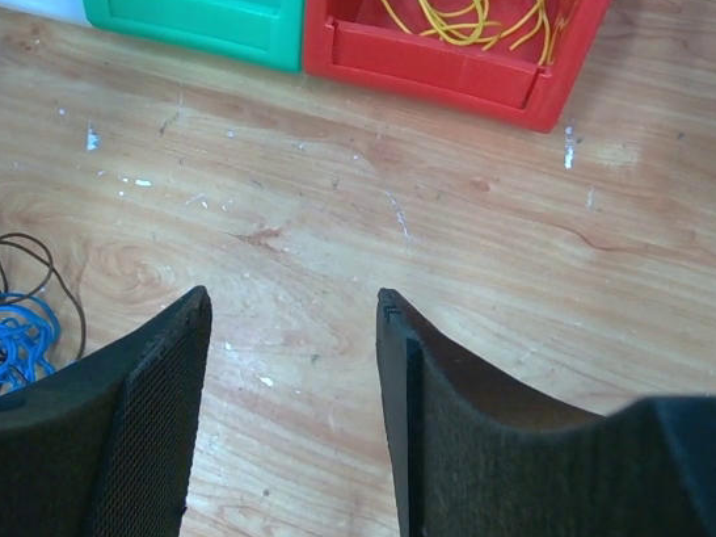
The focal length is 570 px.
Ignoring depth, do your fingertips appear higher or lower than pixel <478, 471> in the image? higher
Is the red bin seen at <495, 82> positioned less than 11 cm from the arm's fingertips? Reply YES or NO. NO
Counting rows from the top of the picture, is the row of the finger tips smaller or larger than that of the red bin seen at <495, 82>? larger
